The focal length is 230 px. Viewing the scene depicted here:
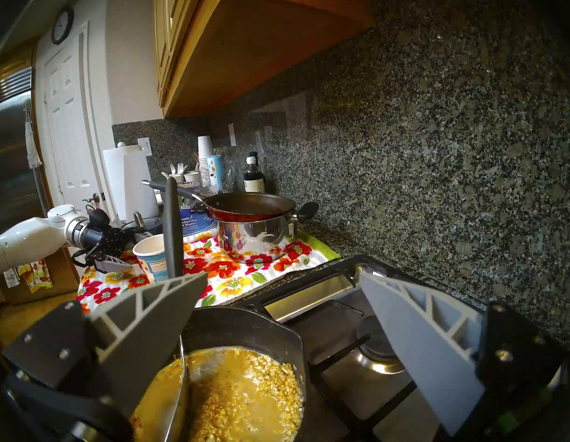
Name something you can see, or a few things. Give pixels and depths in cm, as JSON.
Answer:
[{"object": "oats", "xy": [241, 402], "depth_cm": 15.7}, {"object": "spoon handle", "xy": [171, 228], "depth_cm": 20.1}]

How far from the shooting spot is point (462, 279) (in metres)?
0.343

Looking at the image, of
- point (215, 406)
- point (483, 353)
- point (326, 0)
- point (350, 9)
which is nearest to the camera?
point (483, 353)

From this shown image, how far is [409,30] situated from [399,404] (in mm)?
506

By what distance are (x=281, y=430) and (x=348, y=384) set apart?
11.0cm

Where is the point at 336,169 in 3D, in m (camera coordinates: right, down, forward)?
(0.127, -0.125, 0.549)

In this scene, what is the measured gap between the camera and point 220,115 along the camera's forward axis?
122.3cm

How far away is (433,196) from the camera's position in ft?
1.177

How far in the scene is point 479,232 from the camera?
0.306 meters

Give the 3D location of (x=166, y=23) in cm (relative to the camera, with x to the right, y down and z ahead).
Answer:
(-33.1, -55.0, 51.4)

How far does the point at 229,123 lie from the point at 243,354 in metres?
1.145

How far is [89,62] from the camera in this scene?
1.079 m

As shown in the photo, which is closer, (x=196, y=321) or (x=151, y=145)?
(x=196, y=321)

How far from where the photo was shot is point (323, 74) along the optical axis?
0.498m

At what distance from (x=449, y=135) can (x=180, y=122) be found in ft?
4.904

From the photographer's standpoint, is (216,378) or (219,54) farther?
(219,54)

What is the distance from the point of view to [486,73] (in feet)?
0.765

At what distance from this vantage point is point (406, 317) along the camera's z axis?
3.05 inches
